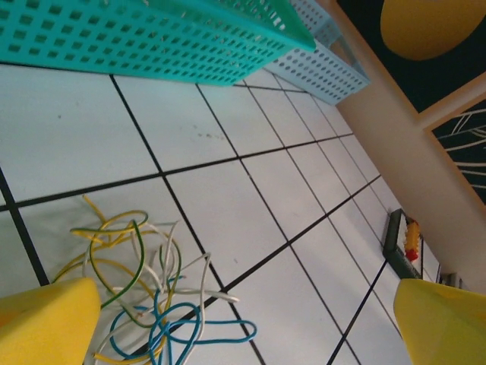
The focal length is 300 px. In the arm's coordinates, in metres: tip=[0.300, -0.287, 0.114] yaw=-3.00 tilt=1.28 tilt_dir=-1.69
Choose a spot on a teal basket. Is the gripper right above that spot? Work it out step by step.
Teal basket: at (213, 42)
Where the gripper would land: (115, 352)
Error right in the picture ~ -0.009 m, after correcting for the viewing angle (in raw pixels, the point is right of the landing spot)
Error up in the picture ~ 0.218 m
Picture right, in the arm's axes = (cos(yaw), sin(yaw)) = (cos(-3.00), sin(-3.00)) = (-0.990, -0.141)
Picture up, in the arm's axes = (-sin(yaw), cos(yaw)) = (0.141, -0.990)
Move = error right * picture right + error up * picture up = -0.009 * (-0.990, -0.141) + 0.218 * (0.141, -0.990) = (0.040, -0.215) m
Target = tip + move = (0.300, -0.287) + (0.040, -0.215) = (0.340, -0.502) m
Length of the move = sqrt(0.040**2 + (-0.215)**2) = 0.219 m
Lined up (within 0.02 m)? 0.219 >= 0.02, so no
